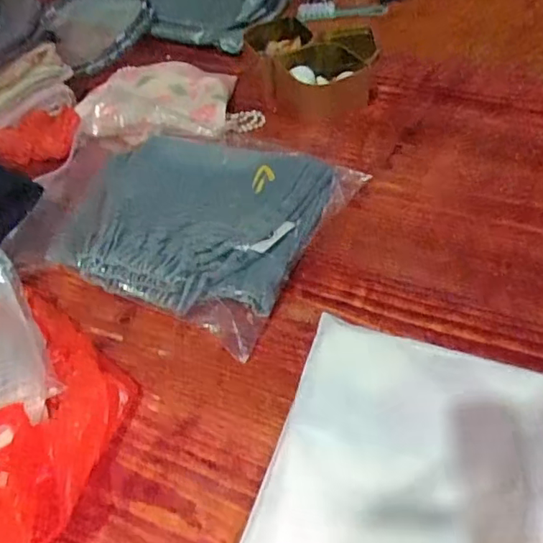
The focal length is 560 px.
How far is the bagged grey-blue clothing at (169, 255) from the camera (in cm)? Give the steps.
Endpoints: (39, 179), (285, 283)
Actual size ≈ 30.4 cm
Apparent size = √((285 − 39)² + (283 − 179)²) = 267 px
Distance from the camera = focal length × actual size / apparent size = 560 × 30.4 / 267 = 63.8 cm
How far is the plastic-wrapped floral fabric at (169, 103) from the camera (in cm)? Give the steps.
Endpoints: (79, 131), (264, 116)
Actual size ≈ 26.0 cm
Apparent size = √((264 − 79)² + (131 − 116)²) = 186 px
Distance from the camera = focal length × actual size / apparent size = 560 × 26.0 / 186 = 78.3 cm
